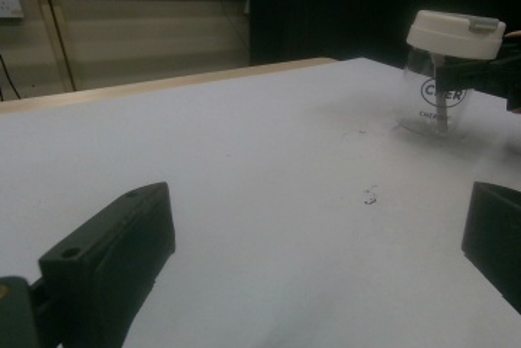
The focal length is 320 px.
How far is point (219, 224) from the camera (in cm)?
21.2
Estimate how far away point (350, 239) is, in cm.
21.1
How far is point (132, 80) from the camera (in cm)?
149.0
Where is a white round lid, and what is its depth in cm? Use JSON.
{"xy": [449, 34], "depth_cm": 27.6}
